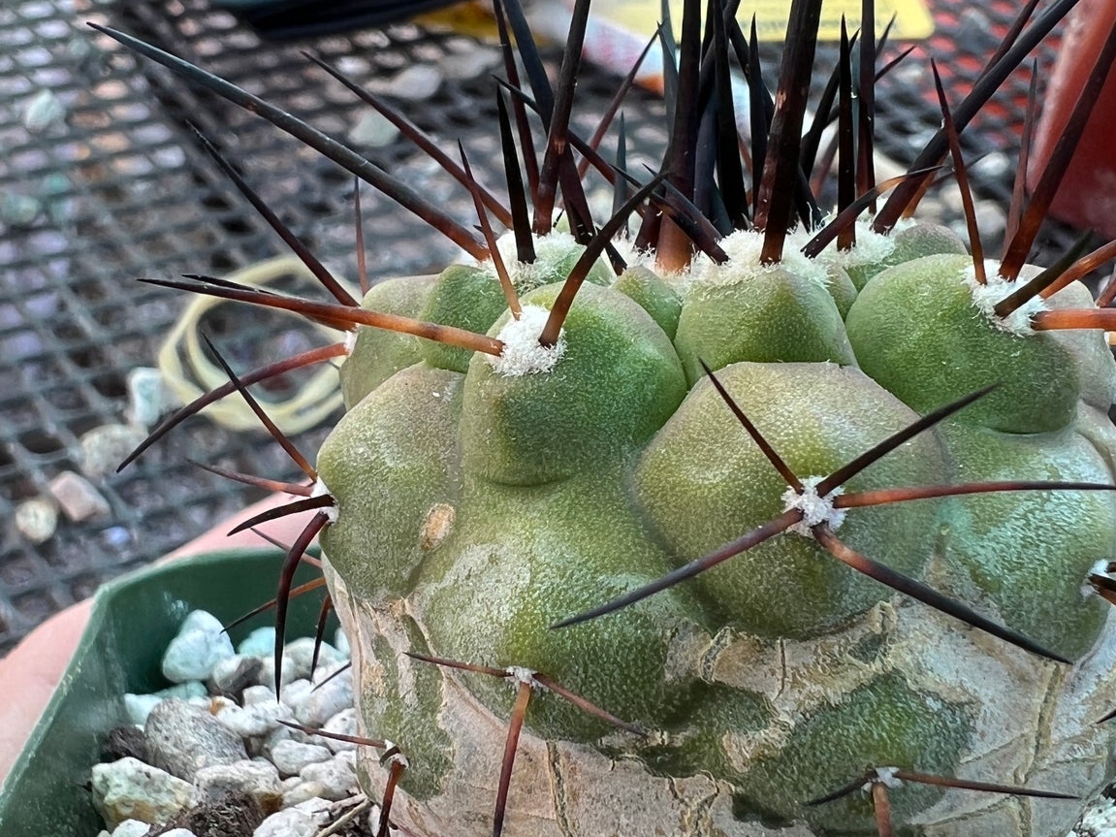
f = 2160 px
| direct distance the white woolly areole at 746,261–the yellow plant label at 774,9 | 7 inches |
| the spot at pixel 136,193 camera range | 12 inches |
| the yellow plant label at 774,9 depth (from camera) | 12 inches |
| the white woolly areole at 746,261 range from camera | 5 inches |
